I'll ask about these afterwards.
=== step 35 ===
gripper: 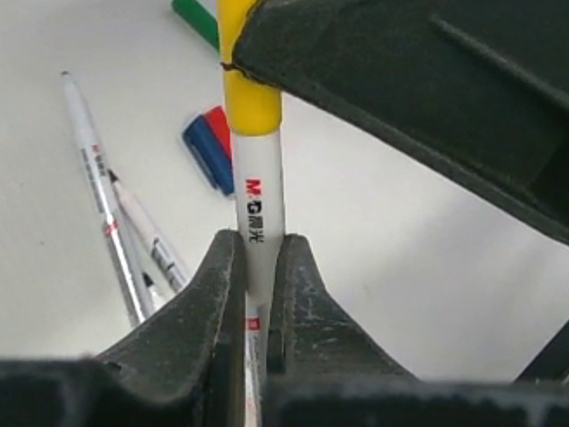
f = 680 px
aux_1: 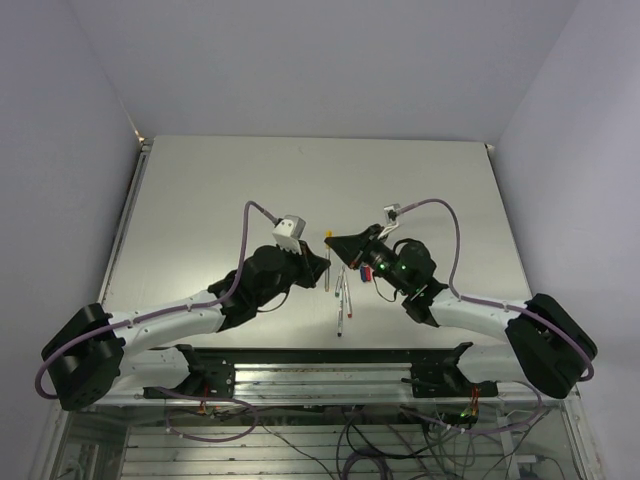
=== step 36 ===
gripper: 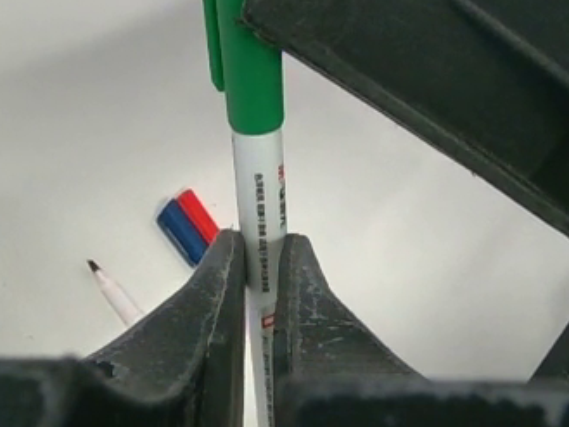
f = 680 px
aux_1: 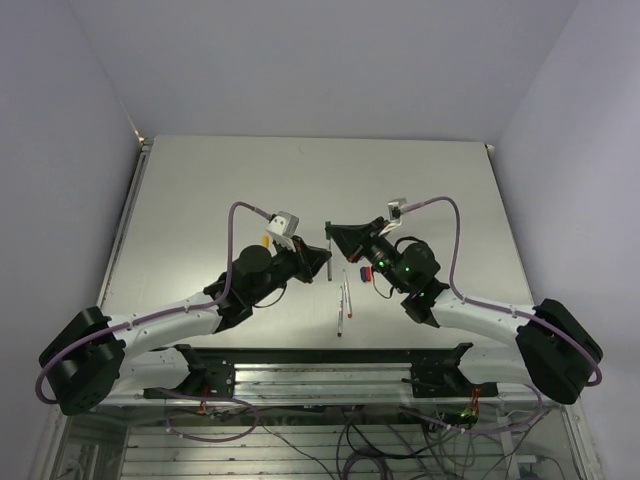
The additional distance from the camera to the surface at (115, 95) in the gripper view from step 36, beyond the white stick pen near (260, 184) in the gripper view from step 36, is 24.6 cm.
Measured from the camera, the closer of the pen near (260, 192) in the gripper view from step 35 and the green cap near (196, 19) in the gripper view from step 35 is the pen.
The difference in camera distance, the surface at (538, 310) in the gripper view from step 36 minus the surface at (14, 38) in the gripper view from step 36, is 12.0 cm.
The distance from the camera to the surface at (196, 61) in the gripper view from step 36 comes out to 41.8 cm.
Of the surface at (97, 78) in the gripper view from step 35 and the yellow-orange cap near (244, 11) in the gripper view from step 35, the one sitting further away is the surface at (97, 78) in the gripper view from step 35.
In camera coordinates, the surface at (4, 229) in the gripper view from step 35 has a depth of 28.1 cm.
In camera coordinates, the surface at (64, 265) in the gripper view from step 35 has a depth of 29.0 cm.
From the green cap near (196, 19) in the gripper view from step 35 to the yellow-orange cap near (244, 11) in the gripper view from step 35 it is 24.8 cm.
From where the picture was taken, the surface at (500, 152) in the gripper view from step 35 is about 13.7 cm away.
